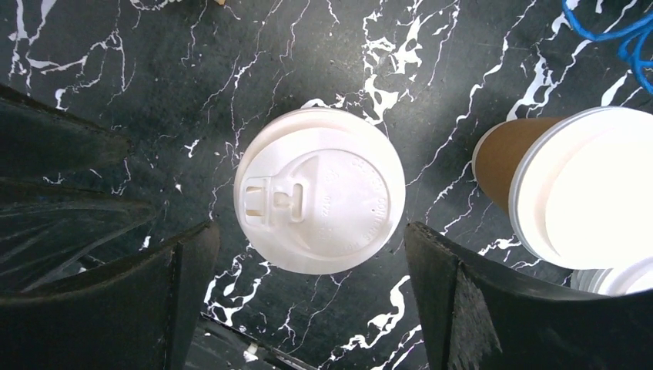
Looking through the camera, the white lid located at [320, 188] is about 15.8 cm away.
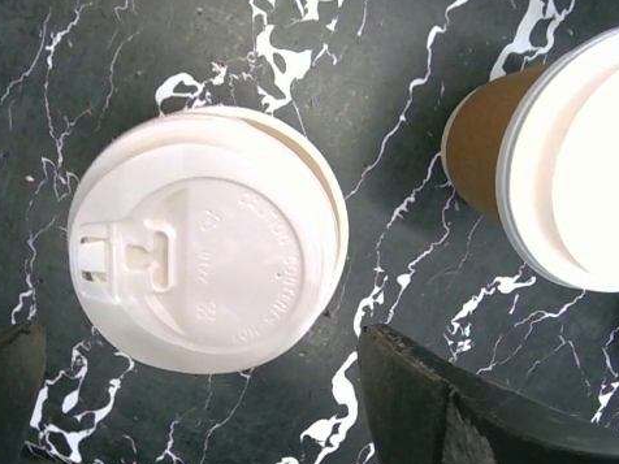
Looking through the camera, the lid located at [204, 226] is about 17.3 cm away.
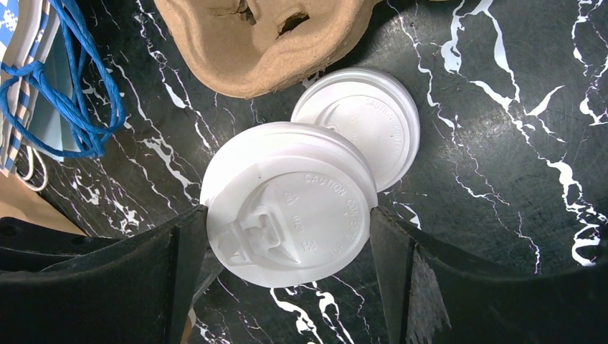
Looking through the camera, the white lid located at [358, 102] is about 19.5 cm away.
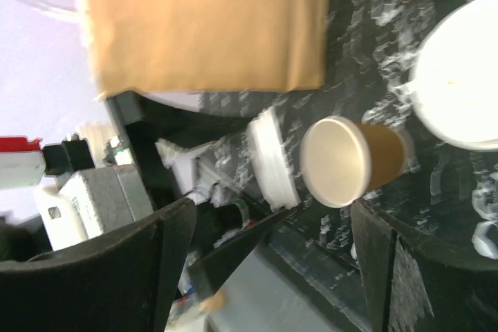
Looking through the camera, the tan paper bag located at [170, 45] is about 29.1 cm away.
